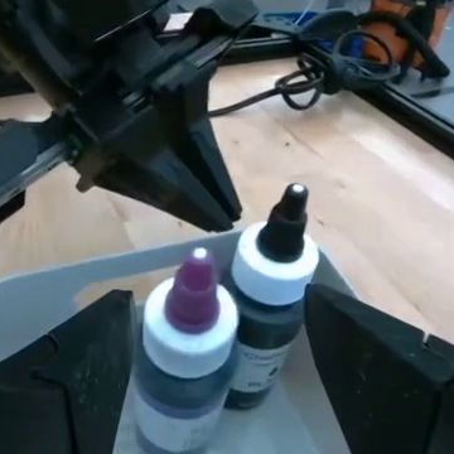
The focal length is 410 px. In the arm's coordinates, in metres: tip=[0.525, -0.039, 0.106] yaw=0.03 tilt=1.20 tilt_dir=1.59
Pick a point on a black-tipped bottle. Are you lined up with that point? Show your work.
Black-tipped bottle: at (269, 278)
Where the gripper would land, going straight down: (219, 315)
Gap right in the picture ≈ 0.018 m
Gap up in the picture ≈ 0.018 m
Picture right, in the arm's axes = (cos(yaw), sin(yaw)) = (cos(0.03), sin(0.03)) = (1.000, 0.030)
Picture up, in the arm's axes = (-sin(yaw), cos(yaw)) = (-0.030, 1.000)
Move = gap right · picture right + gap up · picture up = 0.018 · (1.000, 0.030) + 0.018 · (-0.030, 1.000) = (0.017, 0.019) m
New position = tip + move = (0.525, -0.039) + (0.017, 0.019) = (0.542, -0.020) m
Length of the move = √(0.017² + 0.019²) = 0.025 m
Lined up (within 0.02 m)? 0.025 ≥ 0.02, so no
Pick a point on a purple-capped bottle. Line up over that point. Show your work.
Purple-capped bottle: at (187, 352)
Where the gripper would land, going straight down: (219, 315)
Gap right in the picture ≈ -0.009 m
Gap up in the picture ≈ -0.007 m
Picture right, in the arm's axes = (cos(yaw), sin(yaw)) = (cos(0.03), sin(0.03)) = (1.000, 0.030)
Picture up, in the arm's axes = (-sin(yaw), cos(yaw)) = (-0.030, 1.000)
Move = gap right · picture right + gap up · picture up = -0.009 · (1.000, 0.030) + (-0.007) · (-0.030, 1.000) = (-0.009, -0.007) m
New position = tip + move = (0.525, -0.039) + (-0.009, -0.007) = (0.516, -0.046) m
Length of the move = √((-0.009)² + (-0.007)²) = 0.011 m
Already lined up (within 0.02 m)? 0.011 < 0.02, so yes
